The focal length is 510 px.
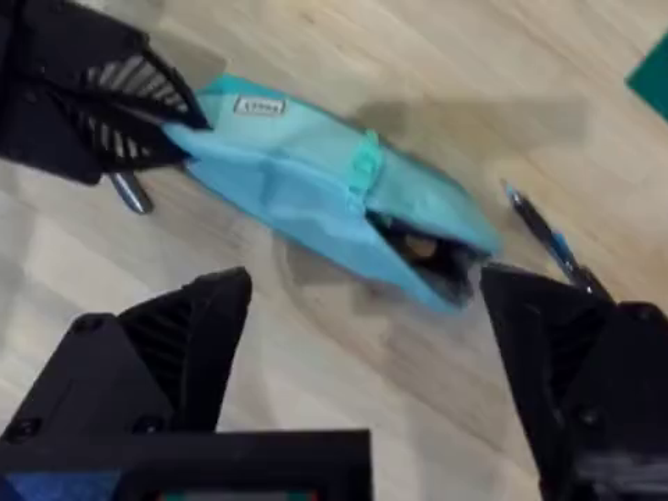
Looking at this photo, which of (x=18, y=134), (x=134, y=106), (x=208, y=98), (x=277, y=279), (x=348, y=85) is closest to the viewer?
(x=18, y=134)

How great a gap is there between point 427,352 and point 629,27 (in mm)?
280

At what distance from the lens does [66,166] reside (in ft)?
0.909

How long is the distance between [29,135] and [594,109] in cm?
35.8

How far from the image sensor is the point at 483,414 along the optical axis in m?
0.408

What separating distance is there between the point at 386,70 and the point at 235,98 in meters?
0.110

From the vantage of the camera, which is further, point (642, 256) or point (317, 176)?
point (642, 256)

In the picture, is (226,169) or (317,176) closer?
(317,176)

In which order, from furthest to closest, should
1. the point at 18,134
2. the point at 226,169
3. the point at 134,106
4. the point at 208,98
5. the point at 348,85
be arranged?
the point at 348,85 > the point at 208,98 > the point at 226,169 > the point at 134,106 > the point at 18,134

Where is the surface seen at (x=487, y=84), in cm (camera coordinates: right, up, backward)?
(11.1, 12.0, -36.1)

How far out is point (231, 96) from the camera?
0.340 m

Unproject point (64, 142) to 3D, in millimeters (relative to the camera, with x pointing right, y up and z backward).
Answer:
(-140, 56, -272)

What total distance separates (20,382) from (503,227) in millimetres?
409

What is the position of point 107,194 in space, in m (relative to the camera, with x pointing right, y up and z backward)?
(-0.172, 0.043, -0.399)

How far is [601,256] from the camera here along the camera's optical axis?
377 millimetres

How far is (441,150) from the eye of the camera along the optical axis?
1.221ft

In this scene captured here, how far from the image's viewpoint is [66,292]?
0.417 m

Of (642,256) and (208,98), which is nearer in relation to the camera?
(208,98)

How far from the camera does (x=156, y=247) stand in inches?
15.90

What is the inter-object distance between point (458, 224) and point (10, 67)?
0.813ft

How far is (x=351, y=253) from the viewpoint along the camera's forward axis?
33.1 cm

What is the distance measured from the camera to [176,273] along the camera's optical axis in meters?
0.407

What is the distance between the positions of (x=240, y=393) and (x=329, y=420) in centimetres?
7.6
